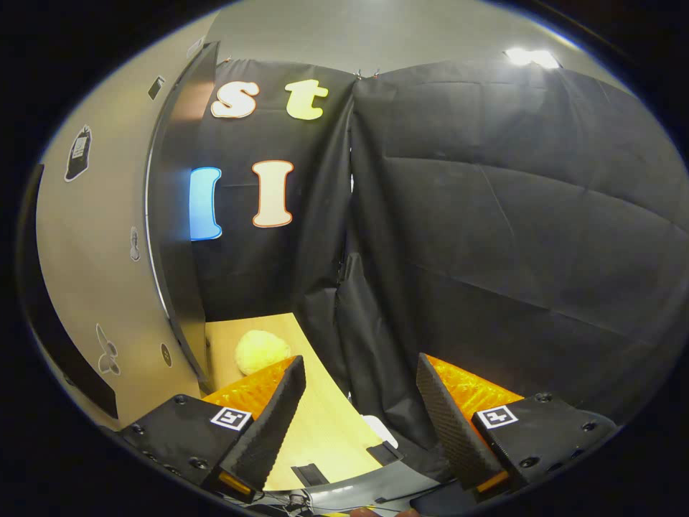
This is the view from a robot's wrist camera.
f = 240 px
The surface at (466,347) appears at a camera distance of 57 cm.
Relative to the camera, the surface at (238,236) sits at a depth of 84 cm.
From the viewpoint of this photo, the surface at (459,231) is 57 cm away.
